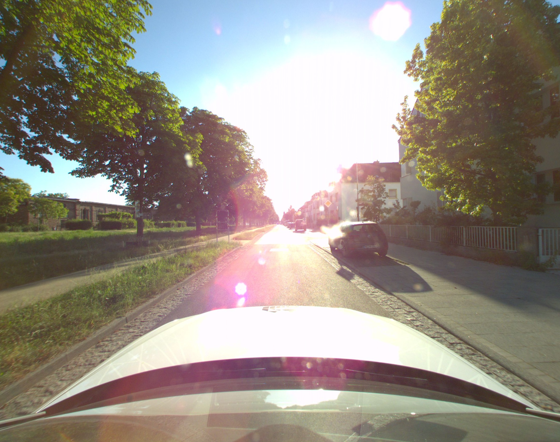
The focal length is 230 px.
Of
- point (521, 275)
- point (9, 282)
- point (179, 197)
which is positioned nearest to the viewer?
point (9, 282)

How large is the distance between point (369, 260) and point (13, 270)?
10.4 metres

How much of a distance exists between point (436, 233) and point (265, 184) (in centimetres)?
2330

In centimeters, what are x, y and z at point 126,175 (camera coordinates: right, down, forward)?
(-981, -287, 1433)

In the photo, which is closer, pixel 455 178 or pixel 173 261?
pixel 173 261

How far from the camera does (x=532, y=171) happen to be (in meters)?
7.14

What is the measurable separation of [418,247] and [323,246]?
15.9 ft

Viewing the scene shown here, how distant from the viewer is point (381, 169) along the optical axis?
1550 inches

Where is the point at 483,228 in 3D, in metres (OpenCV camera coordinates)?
(7.39, 0.27, 8.26)

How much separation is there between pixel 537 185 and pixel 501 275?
453cm

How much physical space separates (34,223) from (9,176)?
132 feet

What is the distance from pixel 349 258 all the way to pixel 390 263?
1.55 meters

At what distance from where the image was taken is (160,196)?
64.9 feet

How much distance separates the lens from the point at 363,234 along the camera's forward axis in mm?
8949

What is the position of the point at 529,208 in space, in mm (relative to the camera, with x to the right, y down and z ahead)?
(8484, -431, 7768)

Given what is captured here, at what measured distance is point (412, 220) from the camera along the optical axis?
1298cm

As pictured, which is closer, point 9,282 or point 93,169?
point 9,282

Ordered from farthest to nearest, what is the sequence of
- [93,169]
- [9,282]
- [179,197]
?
[179,197]
[93,169]
[9,282]

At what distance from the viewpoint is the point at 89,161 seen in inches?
420

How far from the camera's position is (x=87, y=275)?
5738 mm

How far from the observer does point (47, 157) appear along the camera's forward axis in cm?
735

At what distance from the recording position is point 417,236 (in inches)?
456

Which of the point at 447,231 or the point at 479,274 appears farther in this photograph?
the point at 447,231
